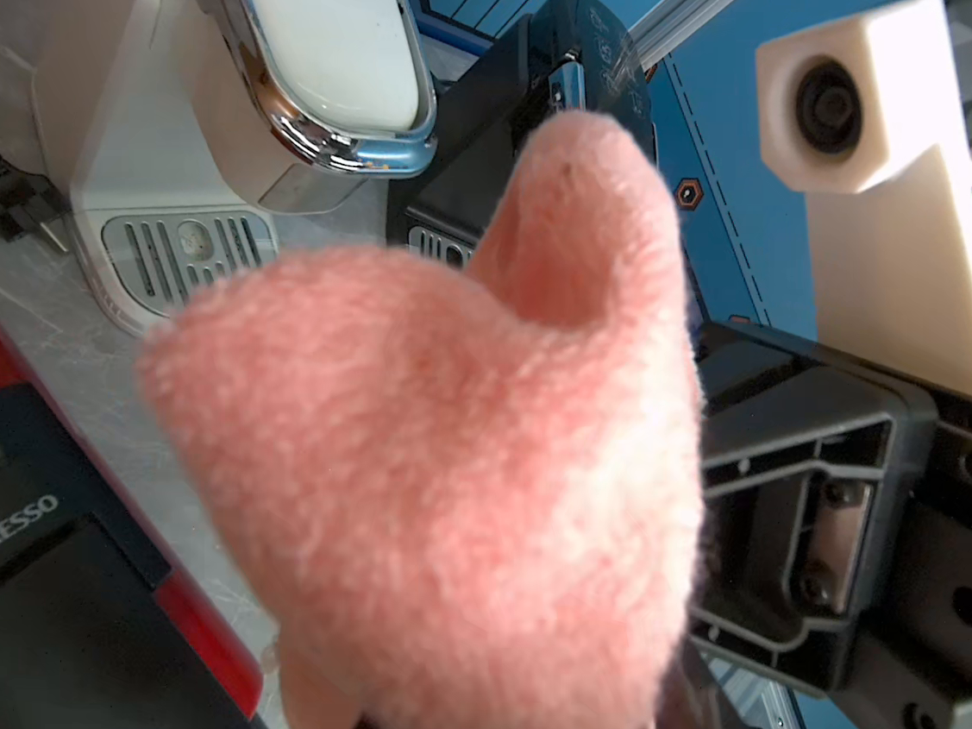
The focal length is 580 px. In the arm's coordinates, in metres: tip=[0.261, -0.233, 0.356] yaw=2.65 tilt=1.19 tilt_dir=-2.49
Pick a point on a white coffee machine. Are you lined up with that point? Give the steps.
White coffee machine: at (234, 83)
Where the gripper would land if lowered vertically: (220, 676)
Offset right in the picture: about -0.053 m (as if seen from straight overhead; perspective puts the point's pixel right of the landing spot)
Offset up in the picture: about 0.207 m
Picture right, in the arm's axes = (cos(yaw), sin(yaw)) = (cos(2.65), sin(2.65)) = (-0.882, 0.472)
Picture up, in the arm's axes = (-sin(yaw), cos(yaw)) = (-0.472, -0.882)
Move = offset right * picture right + offset up * picture up = -0.053 * (-0.882, 0.472) + 0.207 * (-0.472, -0.882) = (-0.051, -0.208) m
Goal = tip + move = (0.261, -0.233) + (-0.051, -0.208) = (0.210, -0.441) m
Length of the move = sqrt((-0.051)^2 + (-0.208)^2) = 0.214 m
Lined up (within 0.02 m)? 0.214 >= 0.02, so no
